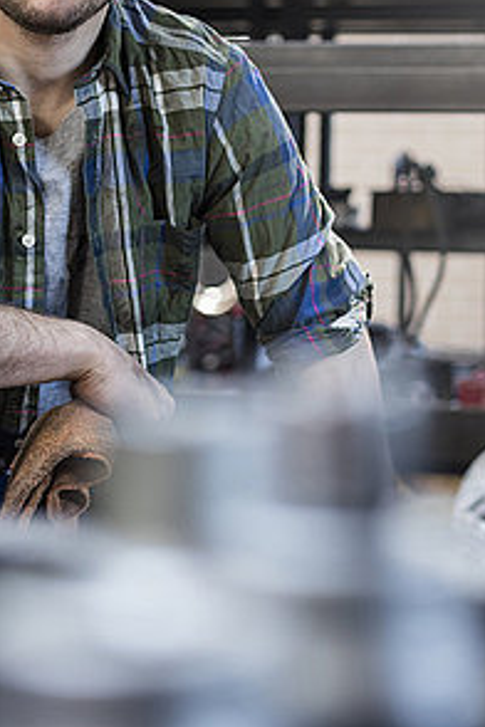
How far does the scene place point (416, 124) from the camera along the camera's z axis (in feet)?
28.3

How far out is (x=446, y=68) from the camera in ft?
8.55

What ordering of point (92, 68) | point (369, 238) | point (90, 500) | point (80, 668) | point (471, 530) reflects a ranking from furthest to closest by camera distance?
1. point (369, 238)
2. point (471, 530)
3. point (92, 68)
4. point (90, 500)
5. point (80, 668)

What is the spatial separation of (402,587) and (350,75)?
219 cm

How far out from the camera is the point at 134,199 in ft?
7.49

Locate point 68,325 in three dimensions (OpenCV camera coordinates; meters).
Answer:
(-0.22, -0.05, 2.09)

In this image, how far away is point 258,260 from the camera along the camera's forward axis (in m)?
2.34

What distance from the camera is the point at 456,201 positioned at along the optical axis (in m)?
4.40

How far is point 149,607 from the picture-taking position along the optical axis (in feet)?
1.72

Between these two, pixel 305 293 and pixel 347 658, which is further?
pixel 305 293

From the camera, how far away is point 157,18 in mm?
2381

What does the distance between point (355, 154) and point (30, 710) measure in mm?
8378

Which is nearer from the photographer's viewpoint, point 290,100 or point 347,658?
point 347,658

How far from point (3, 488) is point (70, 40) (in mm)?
616

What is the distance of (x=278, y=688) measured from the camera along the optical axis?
1.60 feet

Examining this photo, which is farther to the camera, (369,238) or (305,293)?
(369,238)

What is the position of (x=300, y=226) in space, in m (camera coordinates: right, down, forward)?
(0.08, -0.19, 2.34)

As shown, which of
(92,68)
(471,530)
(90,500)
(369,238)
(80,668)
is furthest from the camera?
(369,238)

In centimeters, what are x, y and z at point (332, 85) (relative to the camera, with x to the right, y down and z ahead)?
(15, -45, 265)

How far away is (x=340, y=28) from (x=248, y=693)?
457cm

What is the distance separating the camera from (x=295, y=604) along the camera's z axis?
50 cm

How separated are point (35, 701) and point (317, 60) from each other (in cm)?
226

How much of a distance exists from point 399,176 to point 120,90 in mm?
2546
